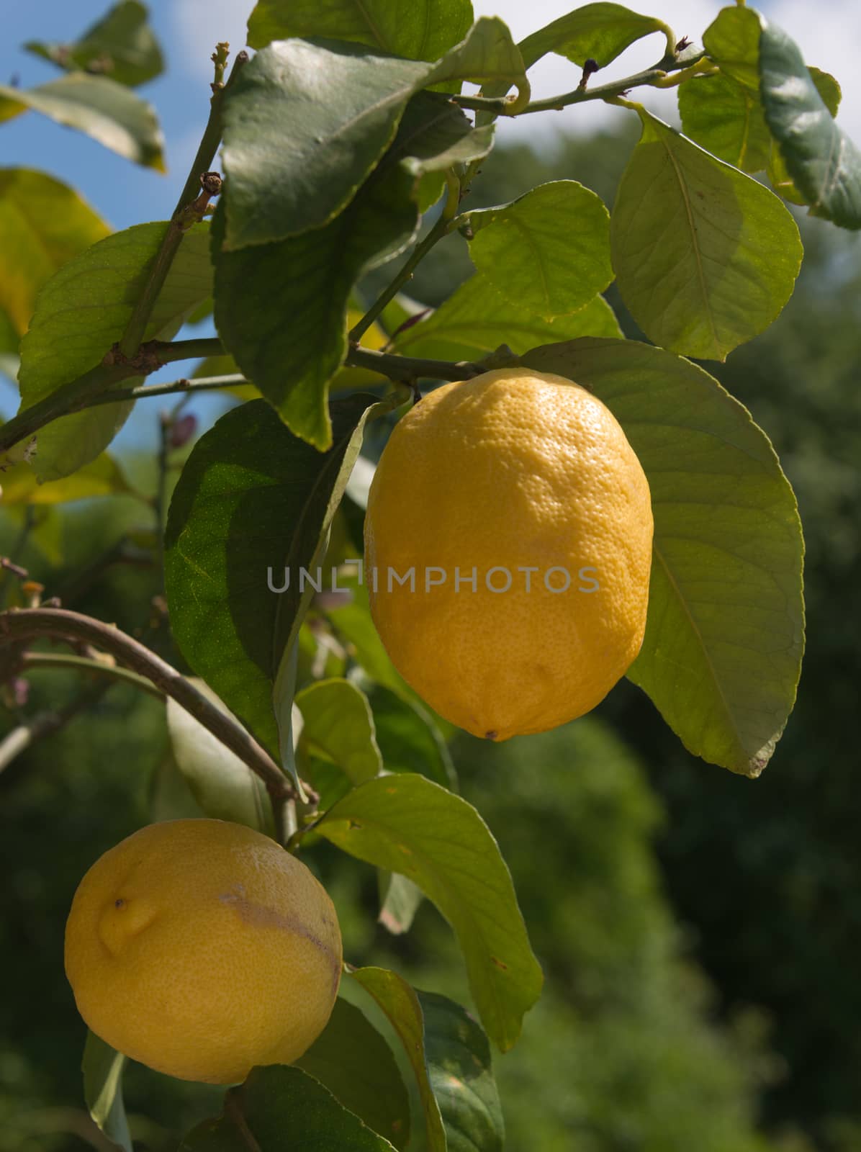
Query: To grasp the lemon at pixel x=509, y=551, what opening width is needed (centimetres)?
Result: The true width of the lemon at pixel x=509, y=551 is 6.6 cm.
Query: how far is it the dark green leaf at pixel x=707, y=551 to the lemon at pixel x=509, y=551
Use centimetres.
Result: The dark green leaf at pixel x=707, y=551 and the lemon at pixel x=509, y=551 sit about 8.1 cm from each other.
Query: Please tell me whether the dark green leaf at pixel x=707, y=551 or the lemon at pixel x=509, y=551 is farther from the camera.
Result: Comparing the lemon at pixel x=509, y=551 and the dark green leaf at pixel x=707, y=551, the more distant object is the dark green leaf.
